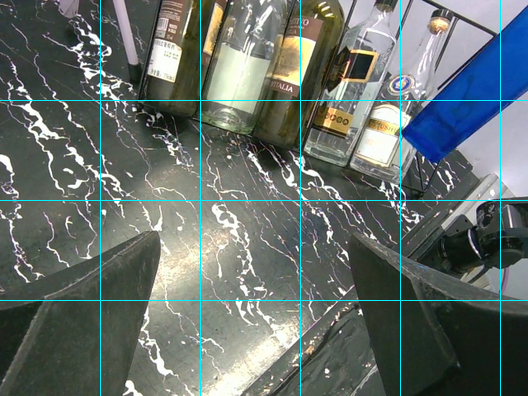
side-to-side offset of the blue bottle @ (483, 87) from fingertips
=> Roughly 0.24 metres right.
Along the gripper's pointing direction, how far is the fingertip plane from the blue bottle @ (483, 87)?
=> 0.23 metres ahead.
